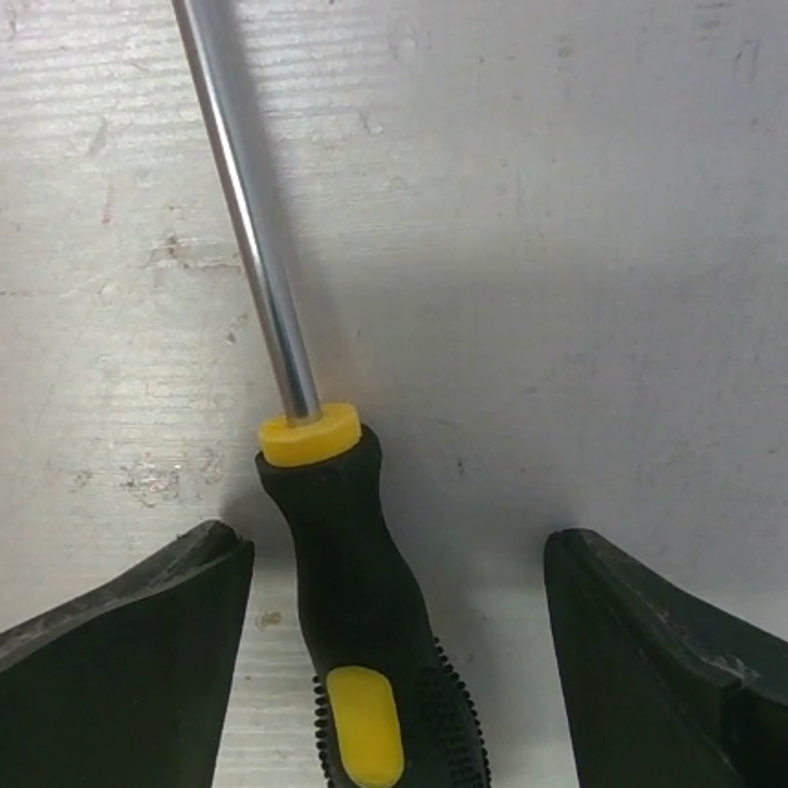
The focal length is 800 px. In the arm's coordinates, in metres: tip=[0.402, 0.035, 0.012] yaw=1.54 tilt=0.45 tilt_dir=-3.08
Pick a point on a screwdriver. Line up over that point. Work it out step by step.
Screwdriver: pixel (402, 752)
Spot straight below the gripper: (393, 536)
Gap right in the picture ~ 0.003 m
Gap up in the picture ~ -0.028 m
Picture right, in the arm's axes = (cos(yaw), sin(yaw)) = (cos(1.54), sin(1.54)) = (0.031, 1.000)
Picture up, in the arm's axes = (-sin(yaw), cos(yaw)) = (-1.000, 0.031)
Move = gap right * picture right + gap up * picture up = 0.003 * (0.031, 1.000) + (-0.028) * (-1.000, 0.031) = (0.028, 0.002) m
Target = tip + move = (0.402, 0.035) + (0.028, 0.002) = (0.430, 0.037) m
Length of the move = sqrt(0.028**2 + 0.002**2) = 0.028 m
Lined up before moving (within 0.02 m)? 0.028 >= 0.02, so no
